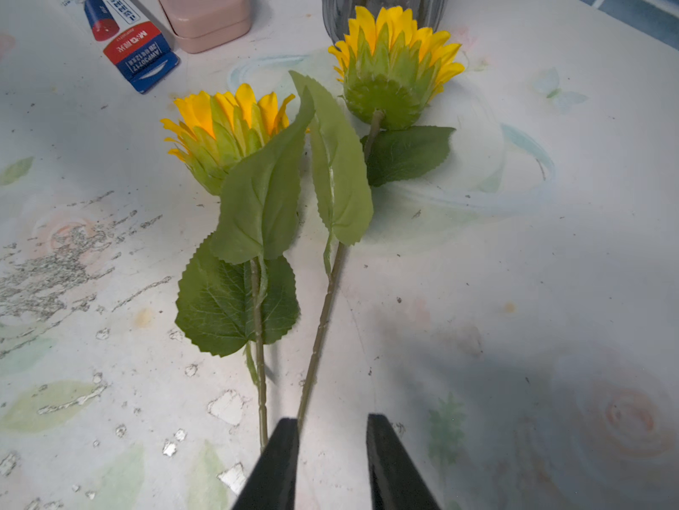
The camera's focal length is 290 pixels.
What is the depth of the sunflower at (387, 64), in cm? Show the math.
Real size ≈ 7.1 cm
Opposite edges: (344, 37), (434, 95)
Apparent size = √((434 − 344)² + (95 − 37)²) = 107 px
Distance from the camera = focal length × real size ÷ apparent size = 290 × 7.1 ÷ 107 = 19.2 cm
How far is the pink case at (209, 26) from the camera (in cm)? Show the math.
Real size ≈ 6.4 cm
Opposite edges: (171, 26), (250, 26)
Apparent size = 250 − 171 = 79 px
Distance from the camera = focal length × real size ÷ apparent size = 290 × 6.4 ÷ 79 = 23.5 cm
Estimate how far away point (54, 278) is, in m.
0.195
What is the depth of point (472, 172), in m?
0.220
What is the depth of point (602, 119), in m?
0.236
